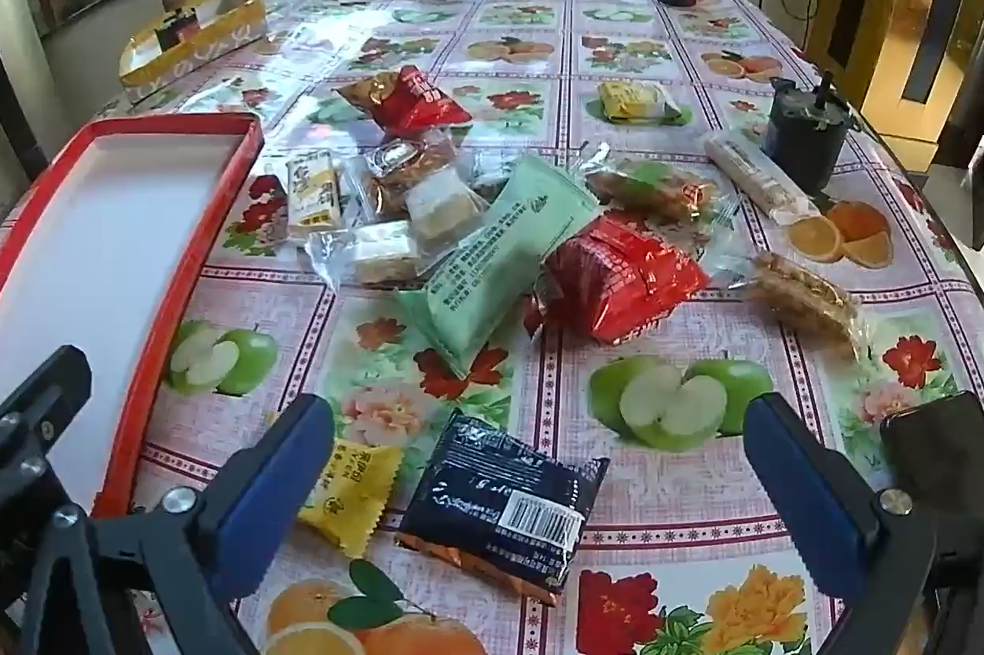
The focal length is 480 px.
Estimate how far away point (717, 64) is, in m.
0.430
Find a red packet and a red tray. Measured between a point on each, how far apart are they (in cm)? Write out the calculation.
Red packet: at (621, 277), depth ≈ 17.6 cm
Red tray: at (149, 294), depth ≈ 21.8 cm
Gap across the image ≈ 26.1 cm
Depth gap = 21.8 − 17.6 = 4.2 cm
Distance = √(gap across the image² + depth gap²) = √(26.1² + 4.2²) = 26.4 cm
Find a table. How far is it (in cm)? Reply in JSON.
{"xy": [700, 538], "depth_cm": 15.3}
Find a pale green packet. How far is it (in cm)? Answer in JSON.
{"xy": [499, 258], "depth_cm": 22.7}
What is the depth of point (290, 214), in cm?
25.7
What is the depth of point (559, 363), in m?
0.211
